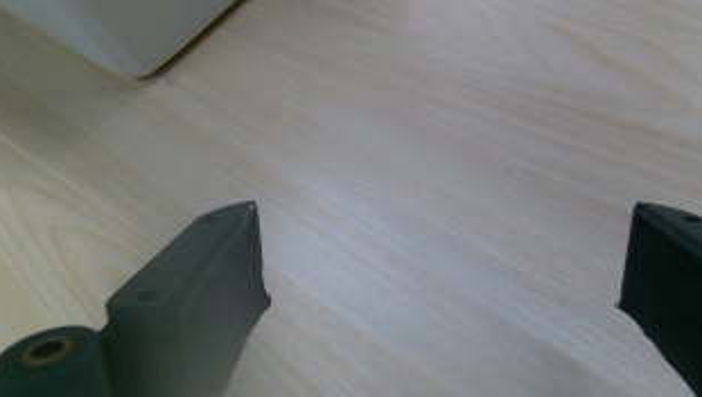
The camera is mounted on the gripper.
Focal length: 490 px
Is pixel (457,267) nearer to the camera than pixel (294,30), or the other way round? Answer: pixel (457,267)
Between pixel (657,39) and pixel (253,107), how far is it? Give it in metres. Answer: about 0.17 m
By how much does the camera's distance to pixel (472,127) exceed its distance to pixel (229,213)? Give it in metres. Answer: about 0.09 m
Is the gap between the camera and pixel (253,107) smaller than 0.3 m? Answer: yes
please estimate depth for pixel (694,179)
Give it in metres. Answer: about 0.15 m
